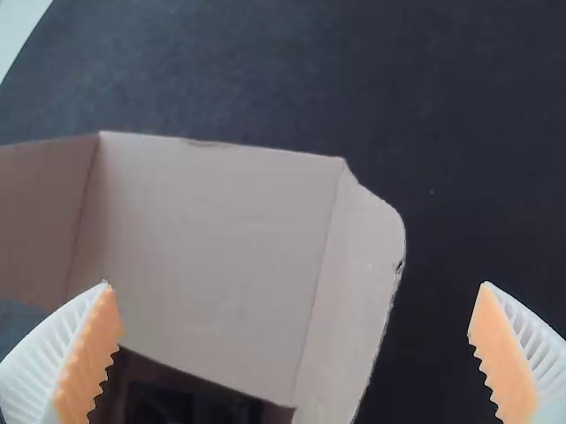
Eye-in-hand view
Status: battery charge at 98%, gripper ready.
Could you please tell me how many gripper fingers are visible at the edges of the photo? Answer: There are two gripper fingers visible.
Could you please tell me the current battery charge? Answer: The battery charge is 98%.
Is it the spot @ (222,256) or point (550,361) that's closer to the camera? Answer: point (550,361)
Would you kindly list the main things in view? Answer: An open cardboard box, a dark surface and a pair of white and orange gripper fingers are in view.
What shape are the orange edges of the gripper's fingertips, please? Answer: Jagged, like saw teeth
